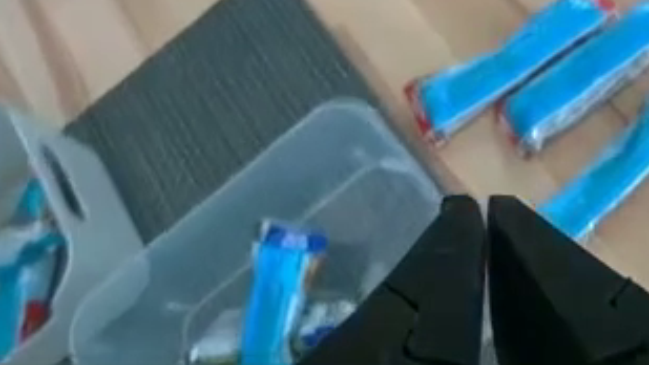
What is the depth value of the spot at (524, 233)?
8.8 cm
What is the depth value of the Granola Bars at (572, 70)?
36.1 cm
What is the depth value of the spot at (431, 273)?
7.8 cm
